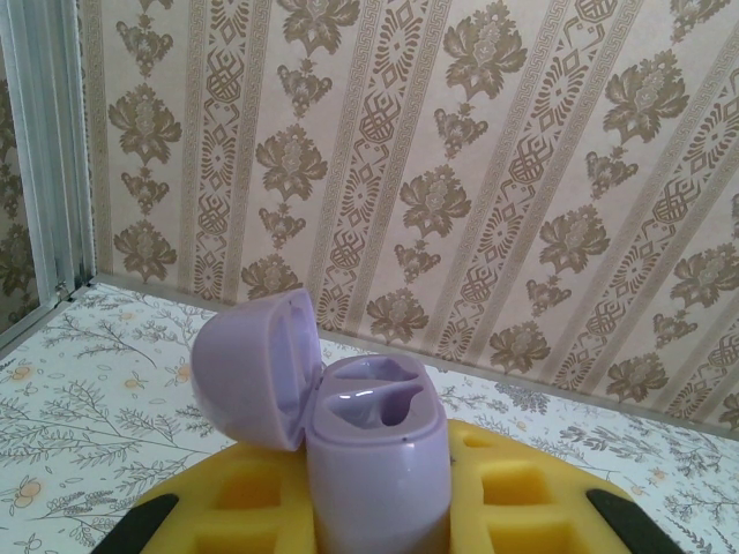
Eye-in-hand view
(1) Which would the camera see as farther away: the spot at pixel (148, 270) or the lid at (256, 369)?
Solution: The more distant is the spot at pixel (148, 270).
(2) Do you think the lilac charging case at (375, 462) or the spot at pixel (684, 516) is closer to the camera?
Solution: The lilac charging case at (375, 462) is nearer.
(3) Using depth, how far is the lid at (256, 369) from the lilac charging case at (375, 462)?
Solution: It comes to 1.9 cm.
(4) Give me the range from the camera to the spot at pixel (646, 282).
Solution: Close to 45.3 cm.
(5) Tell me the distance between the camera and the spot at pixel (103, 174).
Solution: About 44.9 cm.
